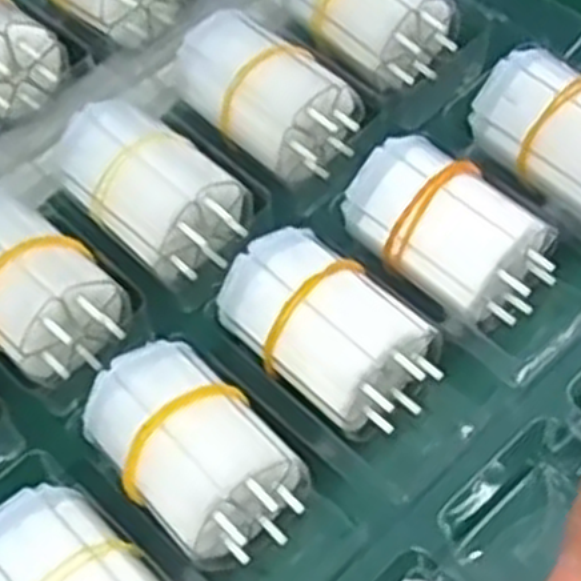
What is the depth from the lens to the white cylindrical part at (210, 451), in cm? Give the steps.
Opposite edges: (110, 364), (285, 543)
Real size across the line of sight ≈ 7.0 cm
Apparent size = √((285 - 110)² + (543 - 364)²) = 250 px
Focal length ≈ 1020 px
Depth = focal length × real size / apparent size = 1020 × 7.0 / 250 = 28.6 cm
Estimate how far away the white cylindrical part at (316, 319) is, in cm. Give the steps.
Opposite edges: (235, 257), (422, 412)
Real size across the line of sight ≈ 7.2 cm
Apparent size = √((422 - 235)² + (412 - 257)²) = 243 px
Depth = focal length × real size / apparent size = 1020 × 7.2 / 243 = 30.2 cm
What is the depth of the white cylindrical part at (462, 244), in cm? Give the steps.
Opposite edges: (356, 174), (532, 311)
Real size across the line of sight ≈ 6.9 cm
Apparent size = √((532 - 356)² + (311 - 174)²) = 223 px
Depth = focal length × real size / apparent size = 1020 × 6.9 / 223 = 31.6 cm
